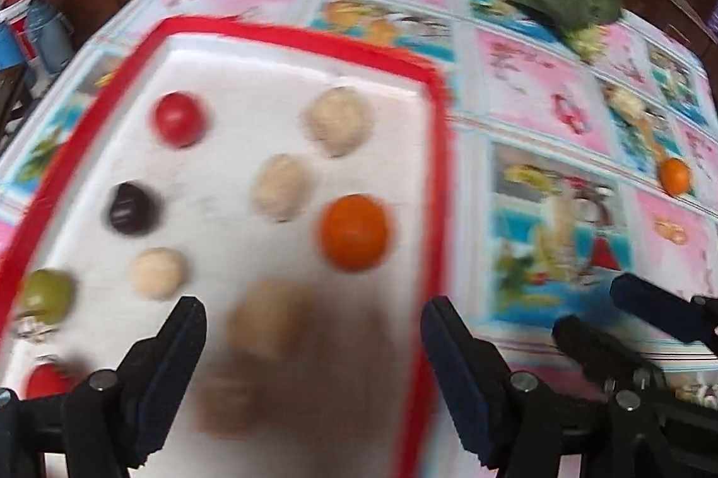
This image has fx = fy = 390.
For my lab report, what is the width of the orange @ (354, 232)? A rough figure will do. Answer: 3 cm
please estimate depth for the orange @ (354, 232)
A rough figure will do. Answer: 17 cm
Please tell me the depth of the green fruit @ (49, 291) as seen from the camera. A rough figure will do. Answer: 15 cm
